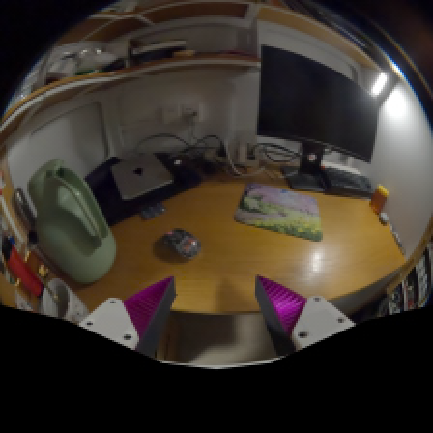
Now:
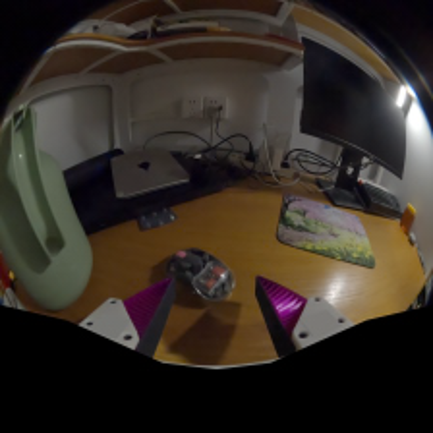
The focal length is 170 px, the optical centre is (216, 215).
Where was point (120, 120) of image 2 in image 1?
[112, 129]
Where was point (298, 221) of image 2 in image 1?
[253, 204]
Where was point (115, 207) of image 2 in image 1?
[123, 207]
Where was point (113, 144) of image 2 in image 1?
[108, 150]
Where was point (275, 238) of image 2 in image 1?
[233, 219]
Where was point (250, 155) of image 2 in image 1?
[221, 151]
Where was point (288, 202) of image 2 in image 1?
[249, 189]
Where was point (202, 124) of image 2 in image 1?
[181, 127]
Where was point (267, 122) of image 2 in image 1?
[236, 121]
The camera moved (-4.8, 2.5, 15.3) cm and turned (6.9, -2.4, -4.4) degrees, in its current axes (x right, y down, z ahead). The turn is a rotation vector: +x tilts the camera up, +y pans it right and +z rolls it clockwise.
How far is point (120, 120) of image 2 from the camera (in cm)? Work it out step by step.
In image 1: (112, 129)
Lens distortion: too large to triangulate
Estimated depth ≈ 55.6 cm
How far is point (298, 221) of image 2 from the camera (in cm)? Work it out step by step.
In image 1: (253, 204)
Lens distortion: too large to triangulate
Estimated depth ≈ 34.6 cm
